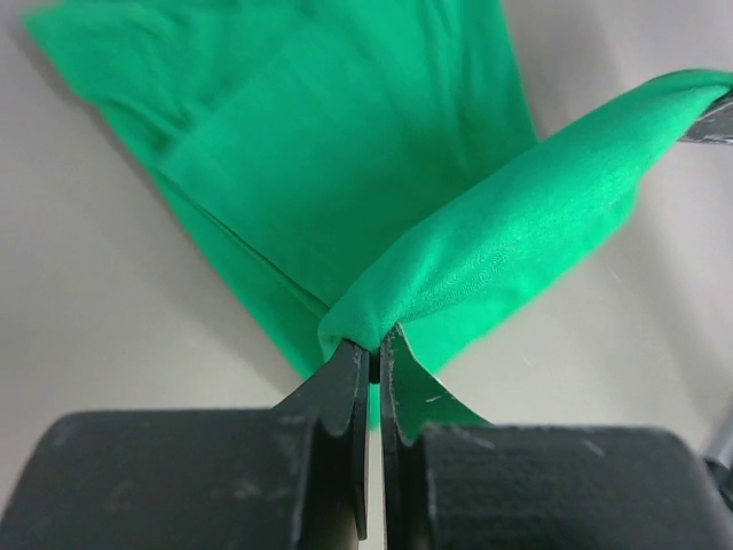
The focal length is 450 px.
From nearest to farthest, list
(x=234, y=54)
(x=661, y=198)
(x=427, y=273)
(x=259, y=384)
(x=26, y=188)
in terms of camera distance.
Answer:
(x=427, y=273), (x=26, y=188), (x=234, y=54), (x=259, y=384), (x=661, y=198)

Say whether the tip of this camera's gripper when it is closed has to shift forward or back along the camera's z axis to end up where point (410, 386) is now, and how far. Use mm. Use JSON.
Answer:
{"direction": "back", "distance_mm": 59}

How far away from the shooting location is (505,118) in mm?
285

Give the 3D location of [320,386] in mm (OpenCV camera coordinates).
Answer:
(-11, 22, 91)

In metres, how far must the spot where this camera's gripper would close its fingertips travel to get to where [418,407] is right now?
0.070

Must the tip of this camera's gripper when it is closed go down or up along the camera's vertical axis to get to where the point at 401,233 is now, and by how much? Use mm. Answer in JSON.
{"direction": "up", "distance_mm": 44}

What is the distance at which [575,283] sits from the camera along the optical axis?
1.115ft

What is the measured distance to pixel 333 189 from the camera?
0.800ft

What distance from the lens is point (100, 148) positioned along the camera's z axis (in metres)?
0.196

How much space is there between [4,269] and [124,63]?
4.01 inches

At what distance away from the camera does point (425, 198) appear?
0.881ft

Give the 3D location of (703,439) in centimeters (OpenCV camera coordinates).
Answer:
(33.7, 16.6, 45.0)

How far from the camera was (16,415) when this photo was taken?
193 millimetres

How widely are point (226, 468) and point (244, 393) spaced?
21.8 centimetres

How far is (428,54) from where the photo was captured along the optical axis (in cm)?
25.6

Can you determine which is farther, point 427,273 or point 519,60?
point 519,60

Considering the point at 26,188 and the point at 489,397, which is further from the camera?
the point at 489,397

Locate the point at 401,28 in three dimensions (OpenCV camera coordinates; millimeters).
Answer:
(16, -138, 247)

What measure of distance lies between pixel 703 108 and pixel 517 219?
125mm

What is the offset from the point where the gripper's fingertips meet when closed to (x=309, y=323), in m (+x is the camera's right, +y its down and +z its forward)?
(-0.035, 0.007, 0.097)

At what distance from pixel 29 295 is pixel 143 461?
20.6 centimetres

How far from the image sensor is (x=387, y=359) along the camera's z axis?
4.26 inches

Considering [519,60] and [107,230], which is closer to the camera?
[107,230]

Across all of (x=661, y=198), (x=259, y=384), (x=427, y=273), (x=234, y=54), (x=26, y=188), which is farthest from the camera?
(x=661, y=198)

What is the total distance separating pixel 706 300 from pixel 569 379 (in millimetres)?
191

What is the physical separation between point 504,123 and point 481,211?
15.9cm

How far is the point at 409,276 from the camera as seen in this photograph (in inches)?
5.21
